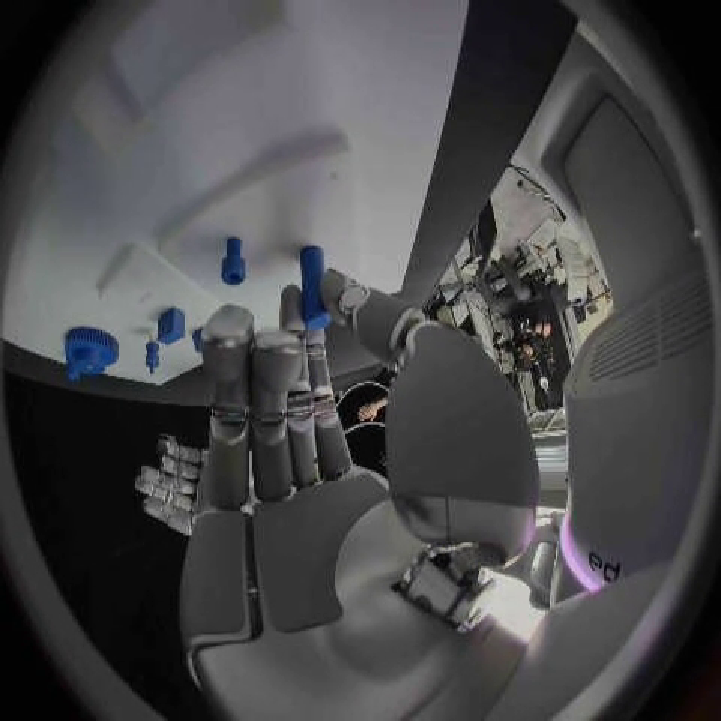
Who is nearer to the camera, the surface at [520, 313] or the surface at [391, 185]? The surface at [391, 185].
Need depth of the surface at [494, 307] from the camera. 196.2 cm.
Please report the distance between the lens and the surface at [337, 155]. 7.3 cm.
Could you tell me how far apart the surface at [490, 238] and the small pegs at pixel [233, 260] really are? 159.8 cm.
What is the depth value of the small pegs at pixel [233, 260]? 8.6 cm.
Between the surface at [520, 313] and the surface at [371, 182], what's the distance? 262.6 cm.
